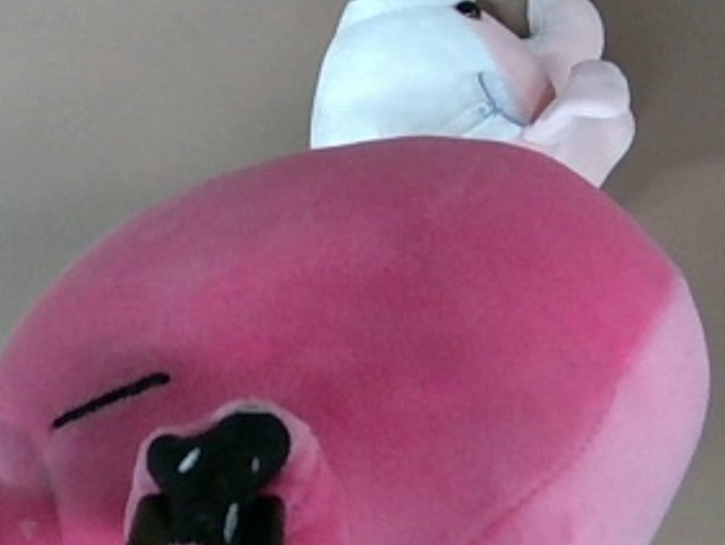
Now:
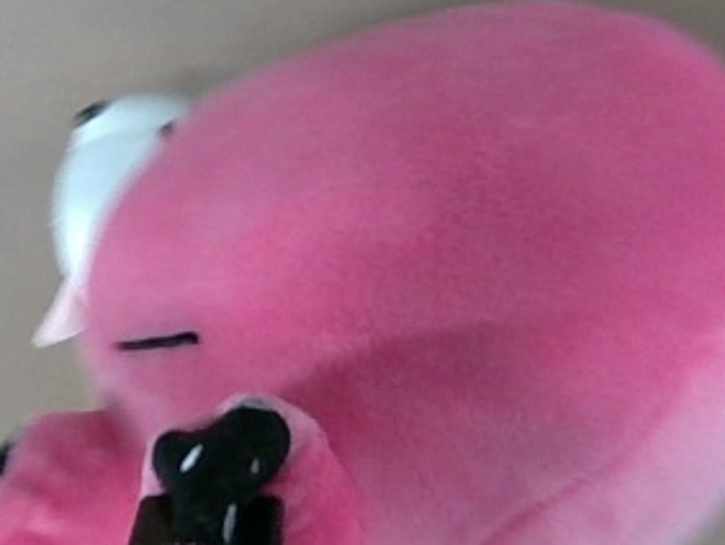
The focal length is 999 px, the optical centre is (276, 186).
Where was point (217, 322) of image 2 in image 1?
moved
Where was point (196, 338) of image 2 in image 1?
moved
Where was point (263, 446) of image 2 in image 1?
on the gripper
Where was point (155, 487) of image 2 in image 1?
on the gripper
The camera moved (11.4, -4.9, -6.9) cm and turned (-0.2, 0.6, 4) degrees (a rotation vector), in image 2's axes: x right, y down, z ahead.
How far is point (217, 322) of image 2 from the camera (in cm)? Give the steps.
Same point in image 1: it moved, so can't triangulate
Depth by eye ≈ 21.2 cm
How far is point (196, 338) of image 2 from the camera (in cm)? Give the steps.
Same point in image 1: it moved, so can't triangulate
Depth by eye ≈ 21.0 cm
